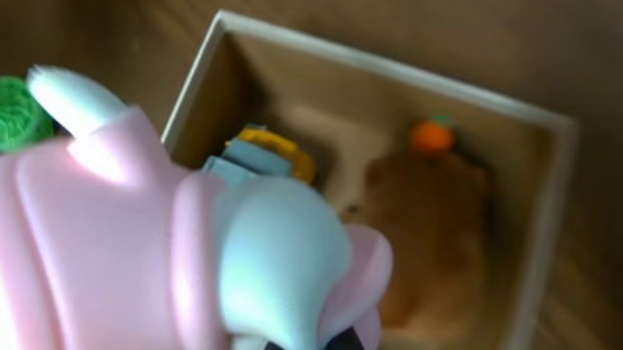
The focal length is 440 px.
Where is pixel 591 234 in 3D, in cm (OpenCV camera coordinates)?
(19.1, 4.1, 29.9)

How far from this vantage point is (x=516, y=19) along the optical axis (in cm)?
33.1

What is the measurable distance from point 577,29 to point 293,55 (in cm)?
23.0

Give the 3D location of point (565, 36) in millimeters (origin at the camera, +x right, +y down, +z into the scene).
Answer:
(188, -103, 328)

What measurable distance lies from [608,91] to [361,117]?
0.185 m

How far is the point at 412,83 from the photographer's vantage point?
21.7cm

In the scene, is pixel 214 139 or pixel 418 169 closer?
pixel 418 169

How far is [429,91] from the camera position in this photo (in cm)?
22.0

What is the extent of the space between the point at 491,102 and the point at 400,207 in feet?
0.227

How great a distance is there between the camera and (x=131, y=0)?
339 mm

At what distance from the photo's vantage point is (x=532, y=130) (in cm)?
22.9

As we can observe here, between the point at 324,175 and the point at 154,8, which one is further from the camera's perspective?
the point at 154,8

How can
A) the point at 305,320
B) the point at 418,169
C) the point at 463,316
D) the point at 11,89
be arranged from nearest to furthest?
the point at 305,320, the point at 463,316, the point at 418,169, the point at 11,89

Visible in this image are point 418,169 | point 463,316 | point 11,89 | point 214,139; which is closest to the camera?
point 463,316

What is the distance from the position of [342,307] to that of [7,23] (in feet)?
1.230

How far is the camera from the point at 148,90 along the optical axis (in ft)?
1.062

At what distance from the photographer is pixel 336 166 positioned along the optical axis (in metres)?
0.310

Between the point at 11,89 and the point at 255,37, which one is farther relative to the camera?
the point at 11,89

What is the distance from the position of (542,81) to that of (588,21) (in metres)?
0.061

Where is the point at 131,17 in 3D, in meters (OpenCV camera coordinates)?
(-0.137, -0.120, 0.336)

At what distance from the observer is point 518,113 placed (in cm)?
22.3

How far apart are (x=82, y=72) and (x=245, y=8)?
13.0cm

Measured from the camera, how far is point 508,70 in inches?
12.74
